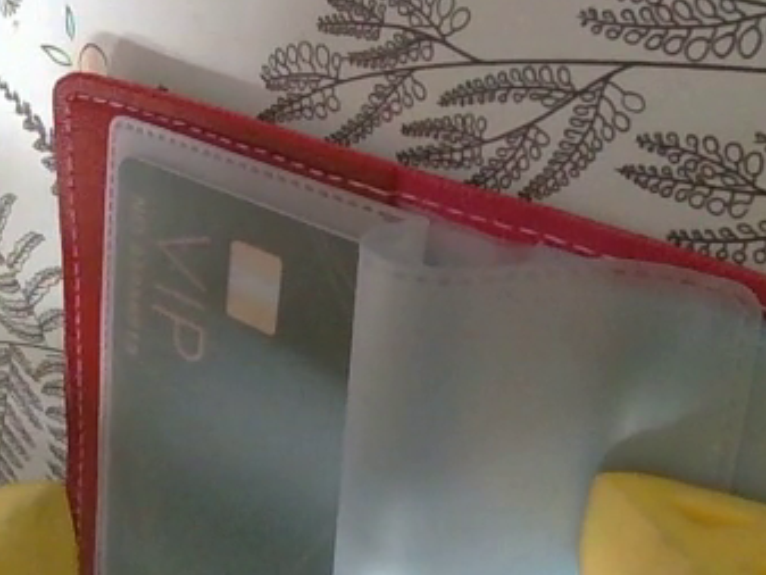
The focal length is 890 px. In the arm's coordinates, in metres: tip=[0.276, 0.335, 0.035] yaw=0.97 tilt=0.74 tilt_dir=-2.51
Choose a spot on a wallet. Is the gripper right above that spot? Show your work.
Wallet: pixel (357, 373)
Spot straight below the gripper: (399, 470)
Error right in the picture ≈ -0.008 m
Error up in the picture ≈ 0.009 m
Picture right, in the arm's axes = (cos(yaw), sin(yaw)) = (cos(0.97), sin(0.97)) = (0.565, 0.825)
Picture up, in the arm's axes = (-sin(yaw), cos(yaw)) = (-0.825, 0.565)
Move = error right × picture right + error up × picture up = -0.008 × (0.565, 0.825) + 0.009 × (-0.825, 0.565) = (-0.012, -0.002) m
New position = tip + move = (0.276, 0.335) + (-0.012, -0.002) = (0.264, 0.333) m
Length of the move = √((-0.012)² + (-0.002)²) = 0.012 m
Lined up (within 0.02 m)? 0.012 < 0.02, so yes
